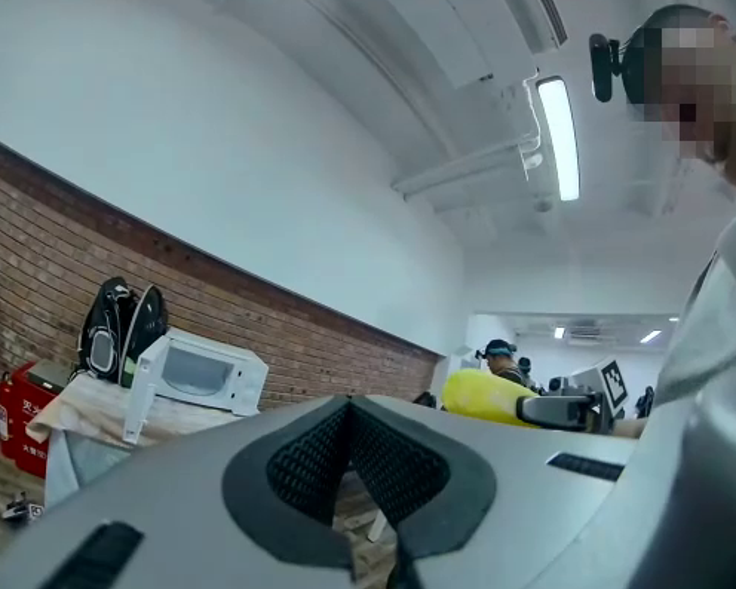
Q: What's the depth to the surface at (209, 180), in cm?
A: Close to 90.3 cm.
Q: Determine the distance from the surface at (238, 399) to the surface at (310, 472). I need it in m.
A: That's roughly 0.977 m.
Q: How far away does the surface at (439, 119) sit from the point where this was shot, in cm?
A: It's 168.4 cm away.
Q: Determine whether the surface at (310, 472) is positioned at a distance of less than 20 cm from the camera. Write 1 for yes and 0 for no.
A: 1
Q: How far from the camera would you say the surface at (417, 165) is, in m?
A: 2.087 m from the camera.
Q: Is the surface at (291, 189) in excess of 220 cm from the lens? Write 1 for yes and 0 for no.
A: 0
